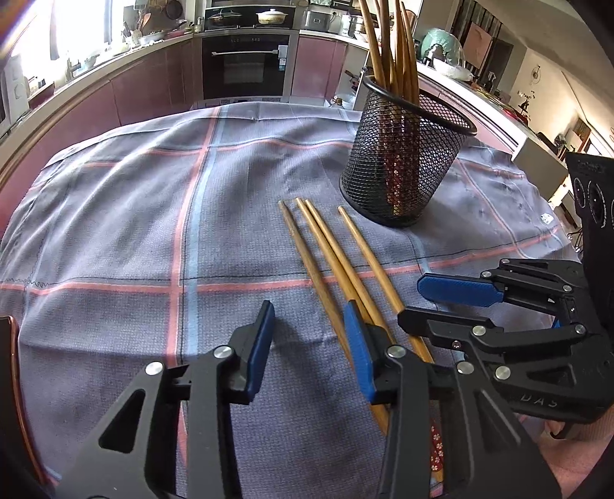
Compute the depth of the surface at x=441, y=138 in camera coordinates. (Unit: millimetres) 119 mm
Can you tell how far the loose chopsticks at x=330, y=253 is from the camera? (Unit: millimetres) 156 mm
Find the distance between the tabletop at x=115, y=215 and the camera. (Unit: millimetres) 144 mm
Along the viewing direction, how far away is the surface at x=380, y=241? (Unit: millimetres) 172 mm
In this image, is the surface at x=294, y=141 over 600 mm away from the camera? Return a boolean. False
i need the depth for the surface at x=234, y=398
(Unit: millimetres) 65 mm
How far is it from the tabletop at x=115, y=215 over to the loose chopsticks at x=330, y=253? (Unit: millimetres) 176 mm
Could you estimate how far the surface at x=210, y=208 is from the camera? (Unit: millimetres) 161 mm
